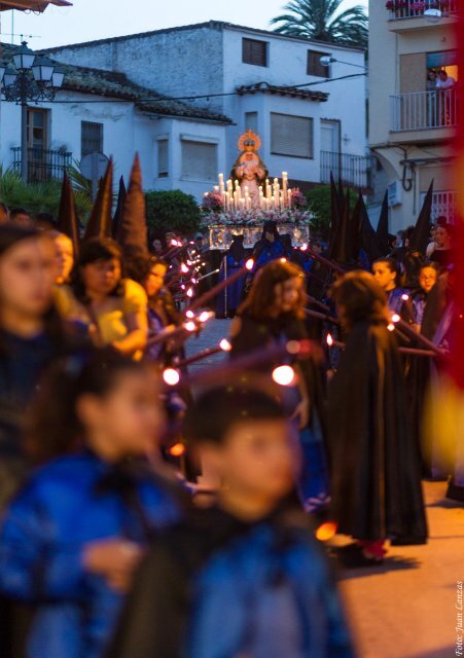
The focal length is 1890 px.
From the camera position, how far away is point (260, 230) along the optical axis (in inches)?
1454

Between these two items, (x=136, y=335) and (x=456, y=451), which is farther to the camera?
(x=456, y=451)

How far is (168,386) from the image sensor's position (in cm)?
519

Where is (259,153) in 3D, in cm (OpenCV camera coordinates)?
(98, -617, 6653)

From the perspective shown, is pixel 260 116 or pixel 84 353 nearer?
pixel 84 353

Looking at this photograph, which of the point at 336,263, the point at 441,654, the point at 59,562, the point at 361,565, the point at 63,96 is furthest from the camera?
the point at 63,96

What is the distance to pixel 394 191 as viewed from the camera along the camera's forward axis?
46568mm

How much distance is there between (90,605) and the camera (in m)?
4.24

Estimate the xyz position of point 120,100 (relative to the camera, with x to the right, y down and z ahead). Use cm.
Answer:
(-353, -727, 6007)

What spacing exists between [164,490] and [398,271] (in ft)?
32.3

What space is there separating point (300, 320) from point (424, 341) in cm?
100

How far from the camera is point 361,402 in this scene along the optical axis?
10.0m

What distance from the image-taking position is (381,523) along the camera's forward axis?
984 cm

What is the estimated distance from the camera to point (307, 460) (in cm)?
1002

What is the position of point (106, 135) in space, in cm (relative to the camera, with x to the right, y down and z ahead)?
(-394, -609, 5940)

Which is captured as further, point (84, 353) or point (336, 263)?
point (336, 263)

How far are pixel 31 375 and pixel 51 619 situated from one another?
1352 millimetres

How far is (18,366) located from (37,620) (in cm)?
128

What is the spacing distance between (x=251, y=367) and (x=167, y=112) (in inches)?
2247

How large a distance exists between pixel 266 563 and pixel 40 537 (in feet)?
2.42

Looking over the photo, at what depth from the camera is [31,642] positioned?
437 centimetres

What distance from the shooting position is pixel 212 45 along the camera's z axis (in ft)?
216

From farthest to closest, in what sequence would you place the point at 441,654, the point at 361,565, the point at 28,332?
the point at 361,565 → the point at 441,654 → the point at 28,332
